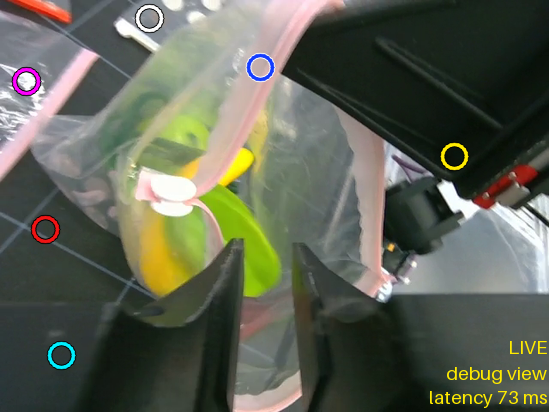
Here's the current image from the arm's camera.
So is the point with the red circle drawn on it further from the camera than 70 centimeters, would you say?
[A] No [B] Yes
[A] No

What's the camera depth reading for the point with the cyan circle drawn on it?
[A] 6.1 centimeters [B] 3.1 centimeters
[B] 3.1 centimeters

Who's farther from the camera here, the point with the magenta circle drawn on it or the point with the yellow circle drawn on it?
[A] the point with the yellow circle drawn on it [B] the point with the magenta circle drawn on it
[B] the point with the magenta circle drawn on it

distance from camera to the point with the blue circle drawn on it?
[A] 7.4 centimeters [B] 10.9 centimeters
[B] 10.9 centimeters

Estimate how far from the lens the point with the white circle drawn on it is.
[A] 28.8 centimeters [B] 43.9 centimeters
[B] 43.9 centimeters

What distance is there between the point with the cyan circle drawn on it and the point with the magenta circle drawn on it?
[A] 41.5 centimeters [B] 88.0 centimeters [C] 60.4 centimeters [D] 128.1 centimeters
[A] 41.5 centimeters

